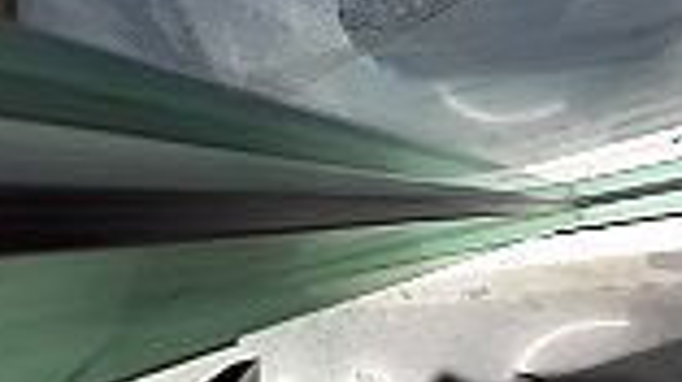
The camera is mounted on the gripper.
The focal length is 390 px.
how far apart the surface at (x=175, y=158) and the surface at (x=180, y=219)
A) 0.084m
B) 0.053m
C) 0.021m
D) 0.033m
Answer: C
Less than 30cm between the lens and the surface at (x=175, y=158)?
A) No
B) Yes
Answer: B
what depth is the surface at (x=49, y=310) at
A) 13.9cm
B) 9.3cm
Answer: B
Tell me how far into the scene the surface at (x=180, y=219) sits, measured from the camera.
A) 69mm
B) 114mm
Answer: B
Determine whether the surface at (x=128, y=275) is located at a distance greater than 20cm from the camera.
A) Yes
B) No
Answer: B
